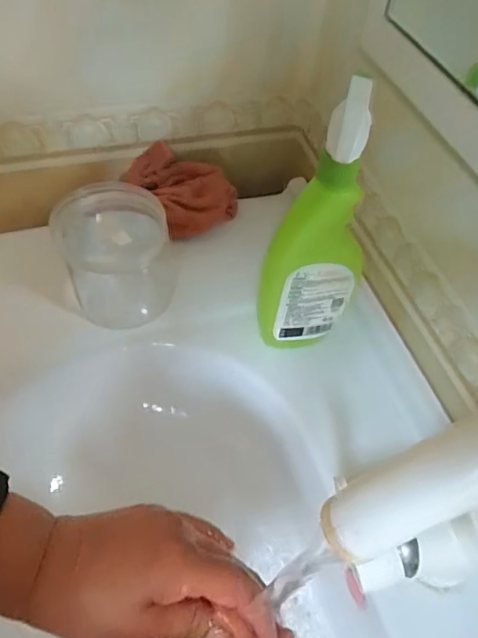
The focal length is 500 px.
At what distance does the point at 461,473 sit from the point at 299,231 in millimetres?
288

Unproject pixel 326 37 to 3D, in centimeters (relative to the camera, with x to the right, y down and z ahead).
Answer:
(9.1, -29.4, 51.7)

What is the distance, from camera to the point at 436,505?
0.133 meters

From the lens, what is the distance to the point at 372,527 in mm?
141

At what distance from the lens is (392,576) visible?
0.337 metres

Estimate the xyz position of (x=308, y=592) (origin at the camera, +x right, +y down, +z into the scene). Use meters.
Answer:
(0.068, 0.269, 0.488)

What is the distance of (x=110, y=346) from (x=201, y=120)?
11.58 inches

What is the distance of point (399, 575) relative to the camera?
336 mm

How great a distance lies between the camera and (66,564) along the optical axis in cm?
25.2

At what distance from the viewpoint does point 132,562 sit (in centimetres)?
25.8

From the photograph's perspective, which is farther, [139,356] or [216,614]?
[139,356]

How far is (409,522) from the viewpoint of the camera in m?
0.137

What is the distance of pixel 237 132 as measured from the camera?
619mm

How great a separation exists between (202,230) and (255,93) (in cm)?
16.9

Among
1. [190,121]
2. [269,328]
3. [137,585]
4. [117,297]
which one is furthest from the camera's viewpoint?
[190,121]

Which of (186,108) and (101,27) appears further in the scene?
(186,108)

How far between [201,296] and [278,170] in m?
0.256

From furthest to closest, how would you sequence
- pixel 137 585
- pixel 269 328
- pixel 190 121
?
pixel 190 121, pixel 269 328, pixel 137 585

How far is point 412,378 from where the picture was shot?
18.36 inches

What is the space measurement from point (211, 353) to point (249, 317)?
6.5 cm

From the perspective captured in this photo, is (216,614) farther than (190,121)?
No

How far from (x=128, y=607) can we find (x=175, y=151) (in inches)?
19.94

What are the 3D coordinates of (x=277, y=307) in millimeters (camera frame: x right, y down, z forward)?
(36, -10, 458)
